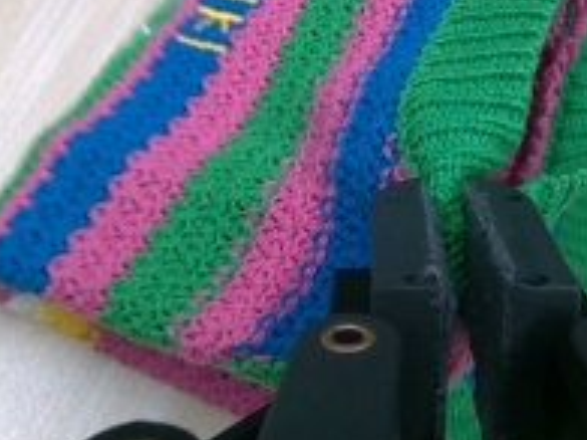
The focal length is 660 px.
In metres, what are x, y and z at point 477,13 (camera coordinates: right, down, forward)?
(0.033, -0.038, 0.114)

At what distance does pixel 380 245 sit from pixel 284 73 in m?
0.076

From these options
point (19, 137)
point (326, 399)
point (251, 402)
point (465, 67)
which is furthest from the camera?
point (19, 137)

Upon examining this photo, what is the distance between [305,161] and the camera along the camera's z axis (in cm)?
12.4

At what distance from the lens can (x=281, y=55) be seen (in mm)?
151

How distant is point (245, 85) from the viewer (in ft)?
0.481

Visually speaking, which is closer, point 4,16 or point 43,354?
point 43,354

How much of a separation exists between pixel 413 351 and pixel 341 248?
37 mm

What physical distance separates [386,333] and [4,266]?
79 millimetres

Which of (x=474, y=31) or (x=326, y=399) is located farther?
(x=474, y=31)

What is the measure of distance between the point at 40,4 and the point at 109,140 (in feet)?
0.289

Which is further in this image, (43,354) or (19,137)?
(19,137)

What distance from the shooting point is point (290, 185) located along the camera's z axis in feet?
0.387

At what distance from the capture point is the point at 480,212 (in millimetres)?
88

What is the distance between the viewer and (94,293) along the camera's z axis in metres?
0.116

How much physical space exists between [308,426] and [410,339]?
2.1cm

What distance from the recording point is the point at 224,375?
13.7 centimetres

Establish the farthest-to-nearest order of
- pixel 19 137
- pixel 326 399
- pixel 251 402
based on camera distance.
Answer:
pixel 19 137, pixel 251 402, pixel 326 399

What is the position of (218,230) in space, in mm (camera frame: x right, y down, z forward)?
(-12, 2, 115)

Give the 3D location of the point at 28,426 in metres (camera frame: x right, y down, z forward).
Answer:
(-0.055, 0.043, 0.148)

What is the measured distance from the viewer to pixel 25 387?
15.2cm

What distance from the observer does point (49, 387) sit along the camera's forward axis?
15.1 centimetres
